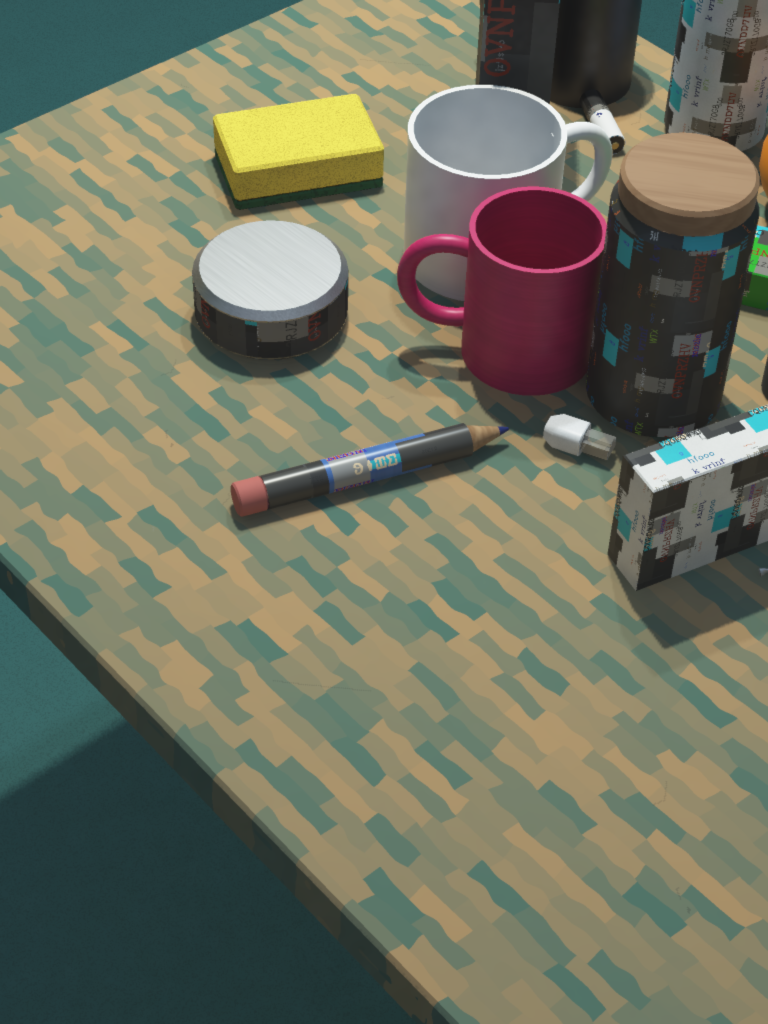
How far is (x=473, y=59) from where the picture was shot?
4.074 ft

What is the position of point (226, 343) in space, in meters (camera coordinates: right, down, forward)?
(-0.085, -0.091, 1.032)

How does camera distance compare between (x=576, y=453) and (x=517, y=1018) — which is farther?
(x=576, y=453)

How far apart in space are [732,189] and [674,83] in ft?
0.895

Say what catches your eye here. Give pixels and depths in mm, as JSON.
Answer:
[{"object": "sponge", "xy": [298, 151], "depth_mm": 1119}, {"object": "can", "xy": [270, 290], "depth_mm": 1024}]

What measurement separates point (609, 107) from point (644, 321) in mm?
311

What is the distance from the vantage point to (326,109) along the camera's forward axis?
1149 mm

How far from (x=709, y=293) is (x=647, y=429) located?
0.093 metres

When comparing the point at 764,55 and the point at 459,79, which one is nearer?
the point at 764,55

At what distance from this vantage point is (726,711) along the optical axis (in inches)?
34.58

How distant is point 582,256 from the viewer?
3.356 ft

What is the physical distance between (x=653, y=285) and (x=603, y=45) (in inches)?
12.07

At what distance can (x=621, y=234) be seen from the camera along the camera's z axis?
3.022 feet

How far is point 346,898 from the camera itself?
0.806m

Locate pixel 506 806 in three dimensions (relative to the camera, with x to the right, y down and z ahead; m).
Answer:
(0.054, 0.129, 0.840)

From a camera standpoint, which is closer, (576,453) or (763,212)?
(576,453)

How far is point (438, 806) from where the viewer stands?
2.752 feet

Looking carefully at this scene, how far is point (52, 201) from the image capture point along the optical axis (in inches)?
44.47
